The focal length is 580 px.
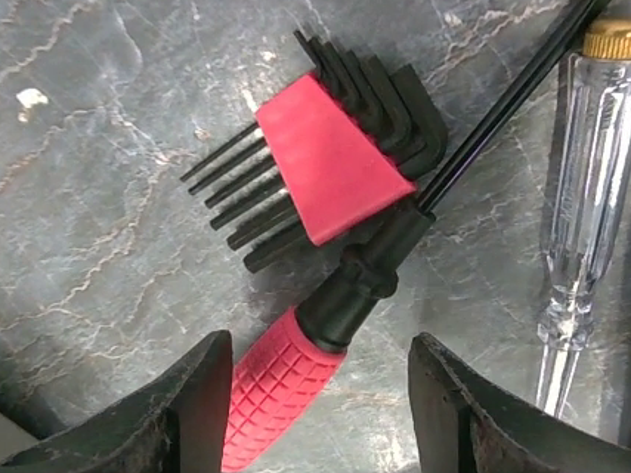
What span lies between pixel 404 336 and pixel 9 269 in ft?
0.393

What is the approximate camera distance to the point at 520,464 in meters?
0.066

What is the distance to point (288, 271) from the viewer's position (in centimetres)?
15.5

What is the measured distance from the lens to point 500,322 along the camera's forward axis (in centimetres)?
14.9

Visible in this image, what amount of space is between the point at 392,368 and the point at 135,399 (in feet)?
0.272

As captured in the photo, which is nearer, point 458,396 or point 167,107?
point 458,396

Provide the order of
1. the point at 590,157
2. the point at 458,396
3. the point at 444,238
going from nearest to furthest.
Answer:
the point at 458,396, the point at 590,157, the point at 444,238

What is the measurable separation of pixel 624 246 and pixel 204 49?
0.355 ft

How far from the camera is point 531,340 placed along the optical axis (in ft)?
0.492

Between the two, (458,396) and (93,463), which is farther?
(458,396)

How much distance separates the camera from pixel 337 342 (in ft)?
0.465

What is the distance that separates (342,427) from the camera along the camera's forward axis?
6.89 inches

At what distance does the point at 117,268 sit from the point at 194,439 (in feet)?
0.257

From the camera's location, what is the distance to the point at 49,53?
145 millimetres

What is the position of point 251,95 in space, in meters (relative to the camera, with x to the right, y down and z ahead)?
(-0.015, -0.033, 0.139)

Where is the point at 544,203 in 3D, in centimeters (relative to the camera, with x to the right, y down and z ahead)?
(5.4, -0.8, 13.5)

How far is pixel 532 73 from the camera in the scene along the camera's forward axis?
0.120m

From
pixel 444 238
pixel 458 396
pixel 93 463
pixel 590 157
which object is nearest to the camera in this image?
pixel 93 463

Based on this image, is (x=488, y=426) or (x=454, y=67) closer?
(x=488, y=426)

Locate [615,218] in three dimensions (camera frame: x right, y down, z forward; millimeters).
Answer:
(65, -4, 123)

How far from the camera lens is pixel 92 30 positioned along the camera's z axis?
5.53 inches

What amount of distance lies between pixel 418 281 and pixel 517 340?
0.102 ft

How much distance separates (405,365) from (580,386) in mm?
47
